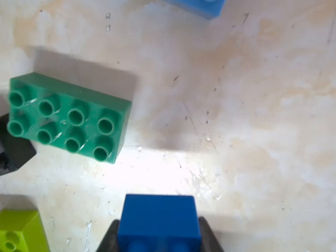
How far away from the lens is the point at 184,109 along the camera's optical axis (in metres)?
0.124

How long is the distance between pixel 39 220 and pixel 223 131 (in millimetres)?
157

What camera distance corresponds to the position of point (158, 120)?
0.417 ft

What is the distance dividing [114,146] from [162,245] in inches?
2.15

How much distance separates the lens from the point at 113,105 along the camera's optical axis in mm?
110

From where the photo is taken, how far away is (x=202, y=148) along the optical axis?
133mm

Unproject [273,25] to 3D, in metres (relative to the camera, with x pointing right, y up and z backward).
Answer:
(0.055, 0.049, -0.106)

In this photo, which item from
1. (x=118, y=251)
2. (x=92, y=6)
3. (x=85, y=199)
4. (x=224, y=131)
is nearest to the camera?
(x=118, y=251)

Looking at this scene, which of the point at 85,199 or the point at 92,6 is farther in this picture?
the point at 85,199

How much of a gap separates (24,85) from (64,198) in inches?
3.45

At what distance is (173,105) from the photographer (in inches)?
4.85

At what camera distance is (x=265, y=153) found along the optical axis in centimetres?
13.3

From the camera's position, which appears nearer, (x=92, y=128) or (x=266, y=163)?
(x=92, y=128)

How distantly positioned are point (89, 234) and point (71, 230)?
0.048ft

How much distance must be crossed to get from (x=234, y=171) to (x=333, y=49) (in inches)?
3.28

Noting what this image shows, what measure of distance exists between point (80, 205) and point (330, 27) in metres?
0.189

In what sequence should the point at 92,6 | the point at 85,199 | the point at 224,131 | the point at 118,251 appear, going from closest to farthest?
1. the point at 118,251
2. the point at 92,6
3. the point at 224,131
4. the point at 85,199

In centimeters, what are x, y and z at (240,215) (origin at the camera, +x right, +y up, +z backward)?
(5.1, -5.9, -15.1)

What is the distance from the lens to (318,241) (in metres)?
0.156

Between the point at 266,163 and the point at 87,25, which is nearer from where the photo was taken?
the point at 87,25

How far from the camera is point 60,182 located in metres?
0.147

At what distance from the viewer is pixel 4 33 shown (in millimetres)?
111

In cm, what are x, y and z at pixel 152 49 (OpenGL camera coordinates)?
(-0.9, 4.1, -11.2)
